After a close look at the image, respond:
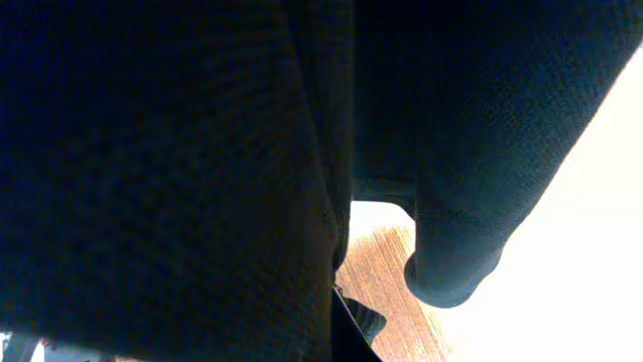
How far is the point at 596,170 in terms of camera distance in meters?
0.364

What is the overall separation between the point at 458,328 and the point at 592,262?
15.4cm

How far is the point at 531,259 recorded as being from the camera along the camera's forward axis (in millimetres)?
342

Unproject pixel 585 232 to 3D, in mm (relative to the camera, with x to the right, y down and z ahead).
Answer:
(284, 56, 343)

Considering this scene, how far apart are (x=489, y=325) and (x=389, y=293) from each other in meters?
0.103

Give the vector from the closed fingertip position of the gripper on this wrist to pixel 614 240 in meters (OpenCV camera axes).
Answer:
(0.308, 0.028, 0.241)

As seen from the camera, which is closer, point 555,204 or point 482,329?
point 482,329

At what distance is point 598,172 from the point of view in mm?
363

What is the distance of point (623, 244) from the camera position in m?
0.333

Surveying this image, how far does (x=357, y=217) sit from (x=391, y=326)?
123 mm

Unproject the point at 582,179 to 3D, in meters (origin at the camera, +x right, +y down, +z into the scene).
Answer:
(0.297, -0.001, 0.363)

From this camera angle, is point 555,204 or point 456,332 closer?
point 456,332

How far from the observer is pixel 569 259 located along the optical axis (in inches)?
13.23

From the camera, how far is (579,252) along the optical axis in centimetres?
33.7

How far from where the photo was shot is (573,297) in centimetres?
32.3

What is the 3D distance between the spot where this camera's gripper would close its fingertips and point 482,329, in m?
0.308

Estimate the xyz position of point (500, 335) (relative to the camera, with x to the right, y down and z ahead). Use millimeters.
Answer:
(182, 155, 322)

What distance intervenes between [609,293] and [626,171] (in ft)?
0.453

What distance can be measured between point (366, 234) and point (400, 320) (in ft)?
0.321

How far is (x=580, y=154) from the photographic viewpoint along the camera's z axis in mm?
374

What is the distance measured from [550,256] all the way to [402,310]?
6.51 inches

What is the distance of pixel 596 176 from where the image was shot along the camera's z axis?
362 millimetres
